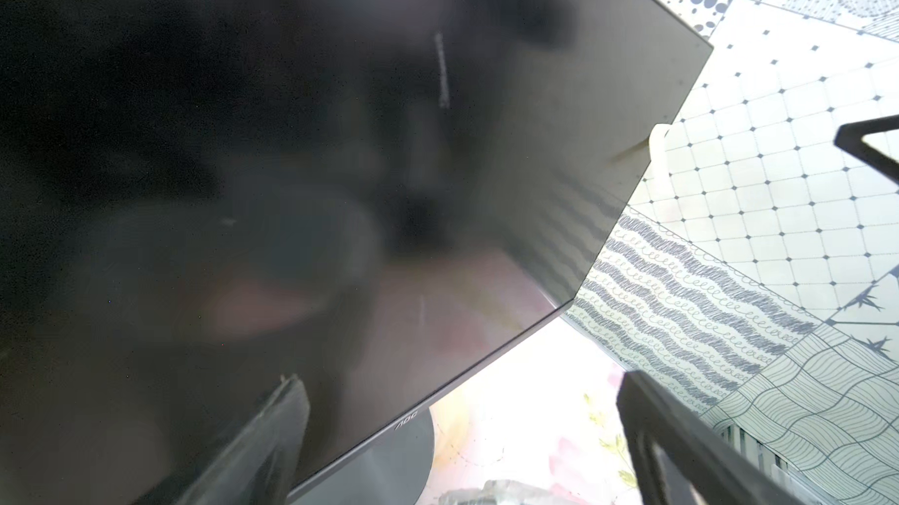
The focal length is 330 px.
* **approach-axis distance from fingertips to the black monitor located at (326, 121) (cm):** 5.6
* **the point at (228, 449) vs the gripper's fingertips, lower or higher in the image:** lower
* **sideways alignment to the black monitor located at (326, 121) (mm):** left: 49
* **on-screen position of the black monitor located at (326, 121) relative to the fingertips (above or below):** above
